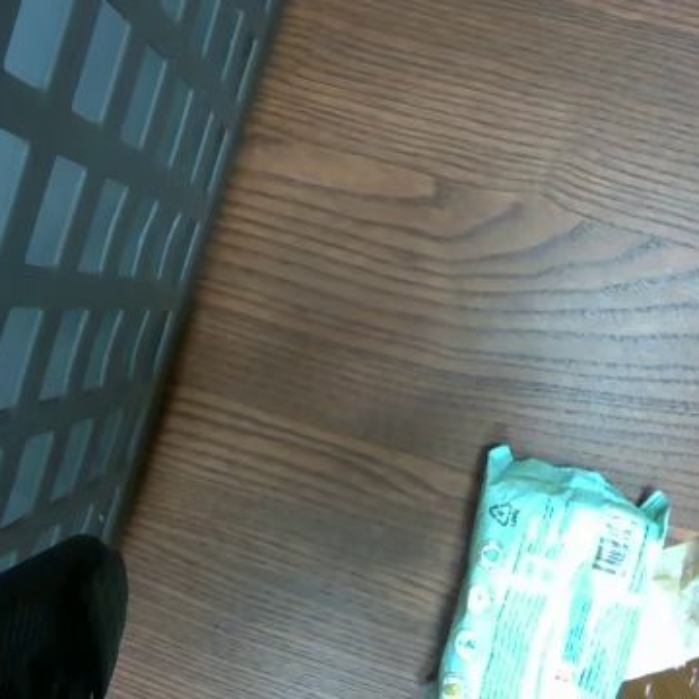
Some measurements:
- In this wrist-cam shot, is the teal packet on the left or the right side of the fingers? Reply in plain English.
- Right, I think.
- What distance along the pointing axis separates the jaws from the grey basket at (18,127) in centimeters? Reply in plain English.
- The grey basket: 6.6 centimeters.
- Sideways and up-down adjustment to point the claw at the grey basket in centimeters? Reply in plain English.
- Move 8.2 centimeters left and 5.7 centimeters up.
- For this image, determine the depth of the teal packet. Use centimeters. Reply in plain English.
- 25.7 centimeters from the camera.
